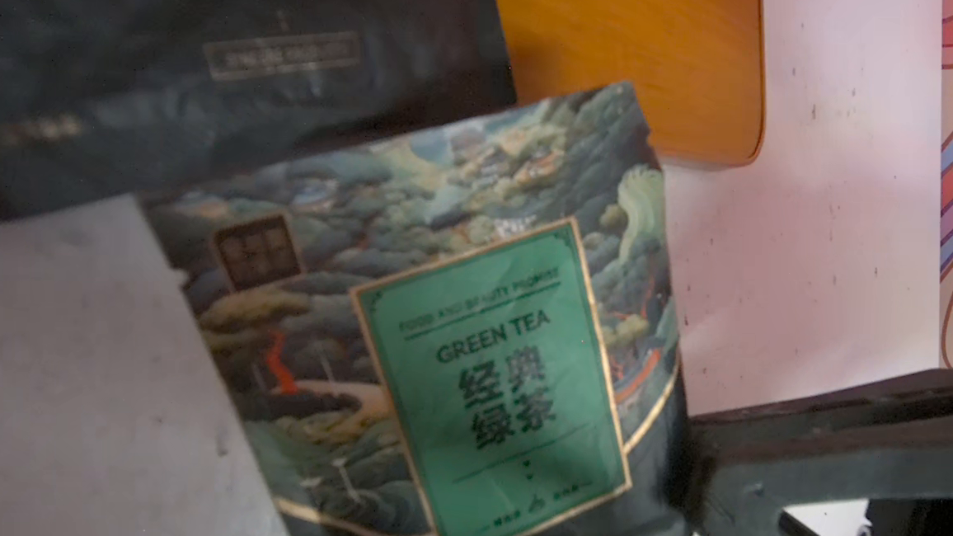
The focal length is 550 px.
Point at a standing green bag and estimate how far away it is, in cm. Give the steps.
Position in the image: (493, 388)
Opposite edges: (256, 453), (668, 270)
Apparent span = √((668 − 256)² + (453 − 270)²) = 451 px
Actual span ≈ 7.5 cm
Distance = focal length × actual span / apparent span = 550 × 7.5 / 451 = 9.1 cm
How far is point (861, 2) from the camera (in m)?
0.298
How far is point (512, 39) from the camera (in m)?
0.104
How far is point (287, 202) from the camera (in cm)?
7.6
